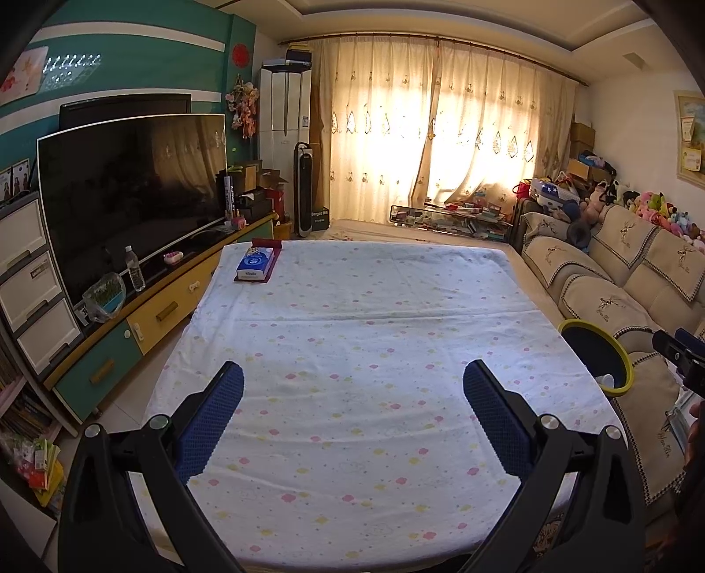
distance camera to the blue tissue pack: 1.5 feet
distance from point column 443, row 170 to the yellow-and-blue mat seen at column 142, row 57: not in this picture
